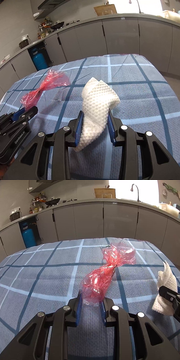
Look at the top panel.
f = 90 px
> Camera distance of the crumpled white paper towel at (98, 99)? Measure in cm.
Depth: 11.0 cm.
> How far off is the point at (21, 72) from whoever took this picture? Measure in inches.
I'd say 44.8 in.
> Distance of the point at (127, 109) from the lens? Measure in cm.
It's about 15.1 cm away.
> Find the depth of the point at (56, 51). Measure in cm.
About 146.6 cm.
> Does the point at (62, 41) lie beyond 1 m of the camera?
Yes
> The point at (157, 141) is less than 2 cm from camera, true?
No
